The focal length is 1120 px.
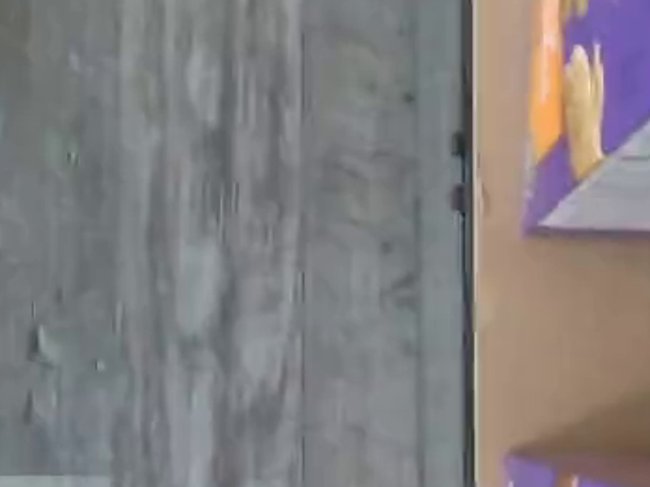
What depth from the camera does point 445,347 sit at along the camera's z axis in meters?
0.45

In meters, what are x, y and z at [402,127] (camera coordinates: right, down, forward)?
(0.032, -0.048, 0.465)

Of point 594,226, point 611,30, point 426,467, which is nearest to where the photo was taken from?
point 611,30

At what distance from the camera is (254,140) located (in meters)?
0.47

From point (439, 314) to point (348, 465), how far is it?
71 millimetres

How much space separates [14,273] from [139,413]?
0.08 m

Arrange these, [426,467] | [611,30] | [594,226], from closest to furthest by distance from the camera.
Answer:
[611,30] → [594,226] → [426,467]

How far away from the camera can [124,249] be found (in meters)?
0.46

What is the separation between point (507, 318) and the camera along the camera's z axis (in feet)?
1.26

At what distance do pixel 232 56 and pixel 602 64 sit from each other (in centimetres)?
23.6

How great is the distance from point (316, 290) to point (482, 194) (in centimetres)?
9.4

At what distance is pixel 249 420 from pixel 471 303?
112 mm

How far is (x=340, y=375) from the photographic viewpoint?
45.1 cm

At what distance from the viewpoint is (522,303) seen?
38.5 centimetres

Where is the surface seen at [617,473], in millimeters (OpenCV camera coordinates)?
(71, 56, 269)

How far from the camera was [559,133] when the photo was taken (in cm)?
31.0

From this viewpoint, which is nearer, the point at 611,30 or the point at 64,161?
the point at 611,30

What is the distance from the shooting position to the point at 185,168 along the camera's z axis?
464mm

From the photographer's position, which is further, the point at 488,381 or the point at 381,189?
the point at 381,189

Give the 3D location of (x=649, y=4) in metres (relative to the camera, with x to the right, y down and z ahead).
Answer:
(0.064, -0.047, 0.222)

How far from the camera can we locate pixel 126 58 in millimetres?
470

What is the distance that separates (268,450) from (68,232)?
12.0 cm

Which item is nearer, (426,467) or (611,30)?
(611,30)
